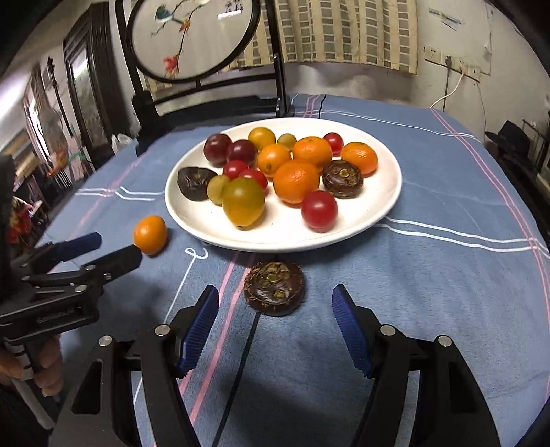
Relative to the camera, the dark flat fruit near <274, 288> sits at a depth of 13.5 cm.
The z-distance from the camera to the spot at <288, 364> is 11.6 cm.
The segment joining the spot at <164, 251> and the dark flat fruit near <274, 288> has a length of 12.5 cm.
